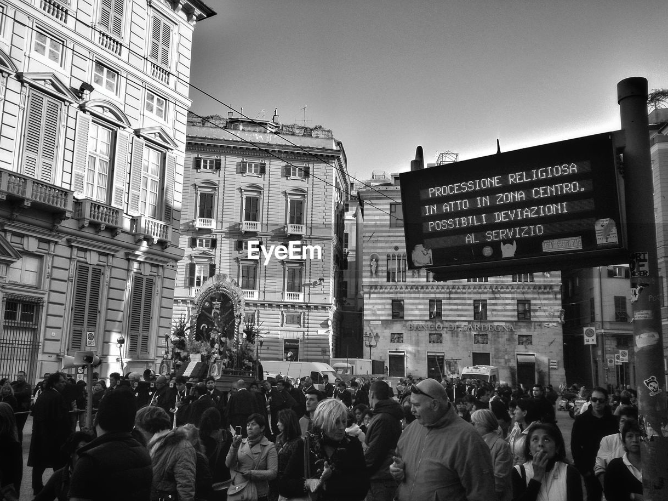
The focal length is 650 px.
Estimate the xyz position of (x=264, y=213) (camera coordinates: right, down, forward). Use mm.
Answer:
(-5843, -3106, 54565)

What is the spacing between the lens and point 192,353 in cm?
3800

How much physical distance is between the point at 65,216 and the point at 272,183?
3391 centimetres

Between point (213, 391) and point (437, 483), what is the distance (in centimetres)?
1165

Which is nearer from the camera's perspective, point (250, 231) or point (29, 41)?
point (29, 41)

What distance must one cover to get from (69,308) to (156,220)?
5.23m

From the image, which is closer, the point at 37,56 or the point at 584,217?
the point at 584,217

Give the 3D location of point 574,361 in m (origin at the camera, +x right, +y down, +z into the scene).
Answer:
(21.65, 10.01, 58.62)

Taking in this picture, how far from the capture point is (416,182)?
8.90 metres

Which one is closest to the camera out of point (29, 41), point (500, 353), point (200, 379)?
point (200, 379)

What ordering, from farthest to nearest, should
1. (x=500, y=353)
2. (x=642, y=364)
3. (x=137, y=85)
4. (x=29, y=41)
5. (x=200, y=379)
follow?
(x=500, y=353)
(x=137, y=85)
(x=29, y=41)
(x=200, y=379)
(x=642, y=364)

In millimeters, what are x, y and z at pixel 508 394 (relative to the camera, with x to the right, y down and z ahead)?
(5577, 4606, 20732)

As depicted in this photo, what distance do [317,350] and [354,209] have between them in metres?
22.0

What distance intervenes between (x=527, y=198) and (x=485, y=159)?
0.75 meters

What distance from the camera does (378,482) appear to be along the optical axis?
630cm

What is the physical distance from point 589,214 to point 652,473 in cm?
291

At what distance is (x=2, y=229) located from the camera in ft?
65.3

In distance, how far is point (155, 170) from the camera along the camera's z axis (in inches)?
1056

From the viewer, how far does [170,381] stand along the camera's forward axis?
2060 cm

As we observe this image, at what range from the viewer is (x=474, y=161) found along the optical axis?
27.4 feet

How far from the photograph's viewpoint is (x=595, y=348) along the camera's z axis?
2122 inches

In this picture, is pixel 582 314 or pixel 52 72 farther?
pixel 582 314

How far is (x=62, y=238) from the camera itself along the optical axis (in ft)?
72.4
